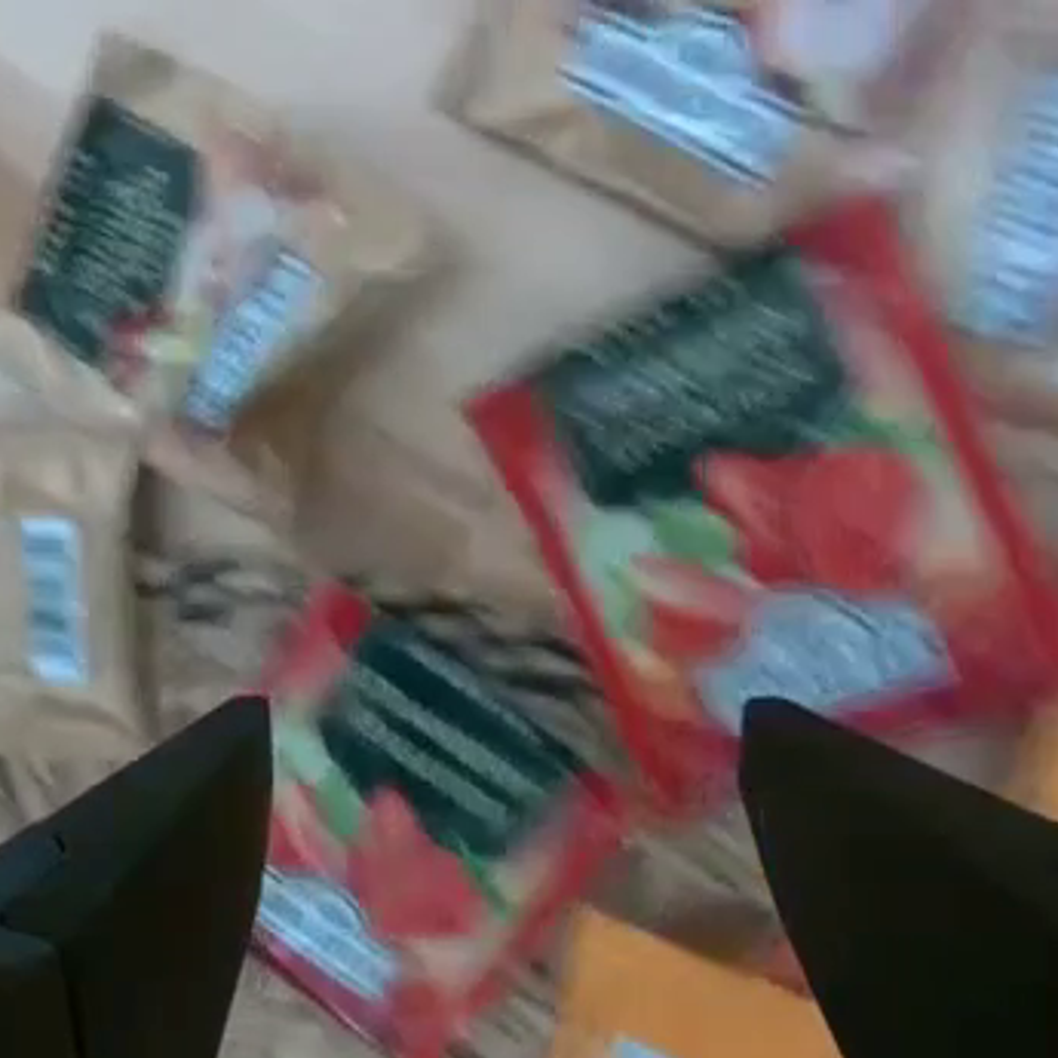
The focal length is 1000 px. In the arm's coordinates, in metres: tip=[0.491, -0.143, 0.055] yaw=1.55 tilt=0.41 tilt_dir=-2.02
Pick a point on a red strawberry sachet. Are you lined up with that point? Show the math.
Red strawberry sachet: at (737, 455)
Spot straight below the gripper: (602, 616)
Error right in the image: about 0.019 m
Error up in the image: about 0.026 m
Image right, in the arm's axes = (cos(yaw), sin(yaw)) = (cos(1.55), sin(1.55)) = (0.021, 1.000)
Image up, in the arm's axes = (-sin(yaw), cos(yaw)) = (-1.000, 0.021)
Move = error right * image right + error up * image up = 0.019 * (0.021, 1.000) + 0.026 * (-1.000, 0.021) = (-0.026, 0.020) m
Target = tip + move = (0.491, -0.143) + (-0.026, 0.020) = (0.465, -0.123) m
Distance to move = sqrt((-0.026)^2 + 0.020^2) = 0.033 m
Lined up (within 0.02 m)? 0.033 >= 0.02, so no
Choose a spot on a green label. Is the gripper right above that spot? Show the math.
Green label: at (124, 197)
Spot straight below the gripper: (602, 616)
Error right in the image: about -0.085 m
Error up in the image: about 0.067 m
Image right, in the arm's axes = (cos(yaw), sin(yaw)) = (cos(1.55), sin(1.55)) = (0.021, 1.000)
Image up, in the arm's axes = (-sin(yaw), cos(yaw)) = (-1.000, 0.021)
Move = error right * image right + error up * image up = -0.085 * (0.021, 1.000) + 0.067 * (-1.000, 0.021) = (-0.069, -0.084) m
Target = tip + move = (0.491, -0.143) + (-0.069, -0.084) = (0.422, -0.227) m
Distance to move = sqrt((-0.069)^2 + (-0.084)^2) = 0.109 m
Lined up (within 0.02 m)? 0.109 >= 0.02, so no
